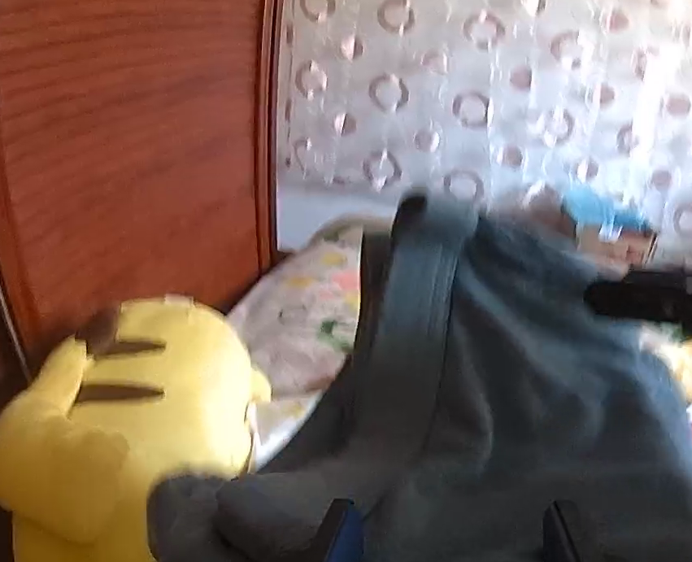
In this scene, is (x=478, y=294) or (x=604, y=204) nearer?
(x=478, y=294)

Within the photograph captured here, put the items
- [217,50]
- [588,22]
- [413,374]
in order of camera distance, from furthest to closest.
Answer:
1. [588,22]
2. [217,50]
3. [413,374]

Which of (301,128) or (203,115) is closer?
(203,115)

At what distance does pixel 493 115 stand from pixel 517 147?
0.15m

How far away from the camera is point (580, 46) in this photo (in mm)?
1486

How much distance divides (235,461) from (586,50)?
1690mm

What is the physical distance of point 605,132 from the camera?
1579mm

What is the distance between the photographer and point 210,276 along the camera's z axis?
0.91 m

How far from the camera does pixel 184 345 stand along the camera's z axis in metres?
0.49

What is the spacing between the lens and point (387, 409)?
163mm

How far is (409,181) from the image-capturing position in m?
1.88

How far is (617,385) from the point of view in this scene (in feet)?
0.52

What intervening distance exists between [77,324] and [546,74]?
1604 mm

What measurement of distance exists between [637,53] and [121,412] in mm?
1808

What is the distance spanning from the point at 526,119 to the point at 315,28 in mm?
845

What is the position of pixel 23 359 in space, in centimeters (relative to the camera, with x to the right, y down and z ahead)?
(-38.3, 6.3, 50.0)

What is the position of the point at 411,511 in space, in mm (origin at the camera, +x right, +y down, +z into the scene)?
(17, 63, 126)

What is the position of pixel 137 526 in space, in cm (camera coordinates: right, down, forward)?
(-15.2, 15.5, 29.6)

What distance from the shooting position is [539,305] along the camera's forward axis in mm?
186

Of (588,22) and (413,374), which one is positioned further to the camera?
(588,22)

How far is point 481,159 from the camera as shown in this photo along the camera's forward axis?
5.761ft

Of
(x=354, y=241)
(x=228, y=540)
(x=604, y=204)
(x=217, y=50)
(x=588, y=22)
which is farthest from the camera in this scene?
(x=604, y=204)

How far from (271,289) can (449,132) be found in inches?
43.41
